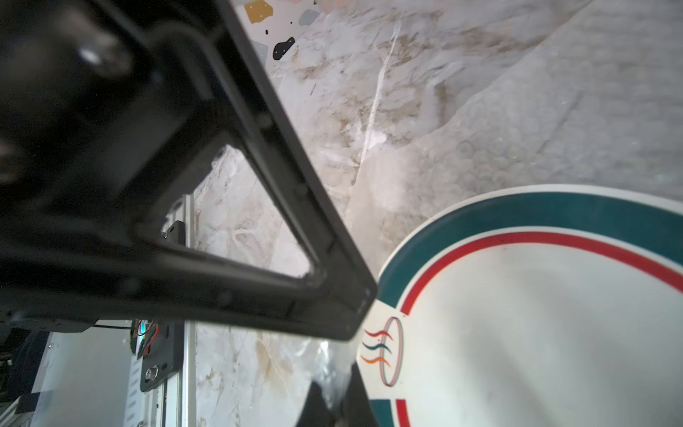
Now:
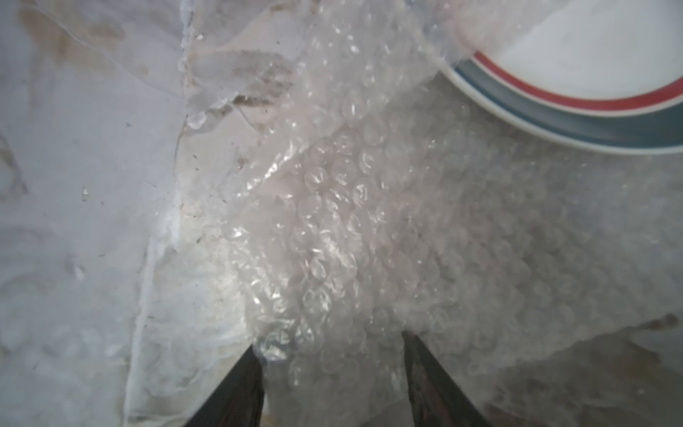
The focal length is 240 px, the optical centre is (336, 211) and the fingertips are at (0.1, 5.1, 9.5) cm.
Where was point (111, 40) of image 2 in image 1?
[287, 373]
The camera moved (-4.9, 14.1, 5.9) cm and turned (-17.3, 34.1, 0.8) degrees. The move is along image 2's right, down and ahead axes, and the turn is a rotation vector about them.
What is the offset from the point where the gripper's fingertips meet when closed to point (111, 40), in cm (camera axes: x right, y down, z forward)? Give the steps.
In image 1: (287, 373)
Lens distortion: small, but non-square pixels can throw off triangulation
Depth by eye ~ 10.9 cm
Right of the camera ~ -10.3 cm
Down from the camera ~ -7.3 cm
Offset = (right, down, depth) - fingertips = (-10.3, -7.3, 10.9) - (0.1, 5.1, 9.5) = (-10.4, -12.4, 1.4) cm
Between the fingers? no
